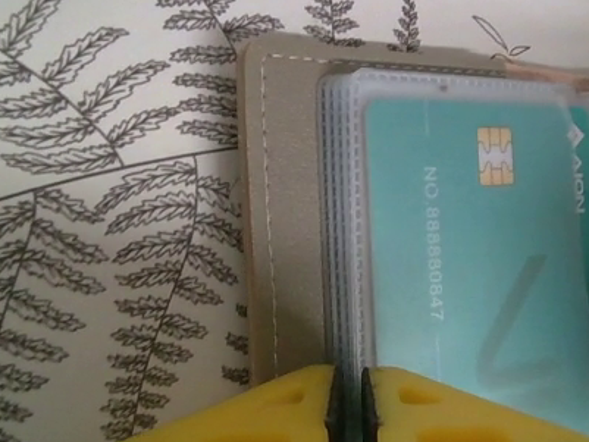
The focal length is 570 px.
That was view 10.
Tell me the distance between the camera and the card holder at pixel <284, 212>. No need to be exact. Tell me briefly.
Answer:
Around 95 millimeters.
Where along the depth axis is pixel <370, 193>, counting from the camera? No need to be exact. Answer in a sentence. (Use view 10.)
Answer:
I'd say 95 millimeters.
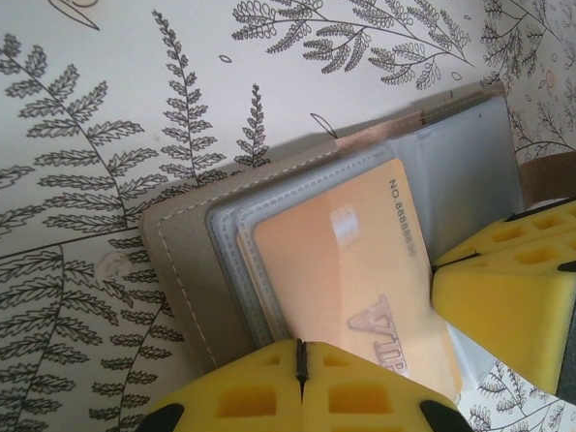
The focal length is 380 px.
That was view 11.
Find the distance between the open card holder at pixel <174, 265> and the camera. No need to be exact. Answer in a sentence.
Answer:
It's roughly 84 millimeters from the lens.
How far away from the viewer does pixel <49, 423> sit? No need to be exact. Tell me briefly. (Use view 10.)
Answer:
Close to 86 millimeters.
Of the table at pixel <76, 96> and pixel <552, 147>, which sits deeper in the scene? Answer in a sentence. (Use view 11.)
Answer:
Pixel <552, 147> is farther.
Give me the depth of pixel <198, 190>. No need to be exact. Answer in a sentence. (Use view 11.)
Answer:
It's 90 millimeters away.
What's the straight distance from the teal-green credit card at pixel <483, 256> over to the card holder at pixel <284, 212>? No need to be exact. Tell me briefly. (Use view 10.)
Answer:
Roughly 39 millimeters in a straight line.
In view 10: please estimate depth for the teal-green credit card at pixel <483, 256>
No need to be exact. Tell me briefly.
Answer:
104 millimeters, roughly.
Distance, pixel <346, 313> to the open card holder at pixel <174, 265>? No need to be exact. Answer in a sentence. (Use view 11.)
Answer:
They're about 47 millimeters apart.
